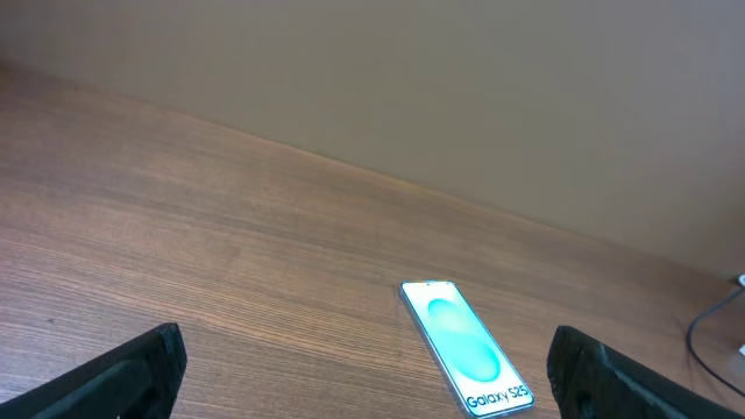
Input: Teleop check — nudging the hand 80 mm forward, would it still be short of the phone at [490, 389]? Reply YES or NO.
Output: YES
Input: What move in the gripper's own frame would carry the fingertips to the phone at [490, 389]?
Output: It's 9.8 cm right, 19.8 cm down and 14.4 cm forward in the gripper's frame.
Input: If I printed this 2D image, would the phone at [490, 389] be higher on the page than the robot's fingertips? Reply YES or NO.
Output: NO.
